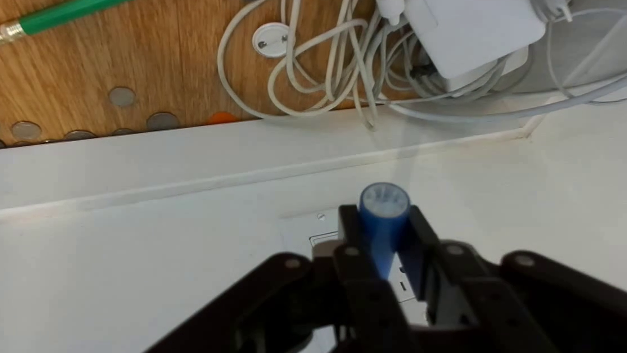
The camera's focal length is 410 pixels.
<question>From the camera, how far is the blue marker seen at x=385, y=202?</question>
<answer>0.157 metres</answer>
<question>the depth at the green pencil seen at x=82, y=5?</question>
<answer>0.239 metres</answer>
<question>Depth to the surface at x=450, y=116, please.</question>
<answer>0.405 metres</answer>
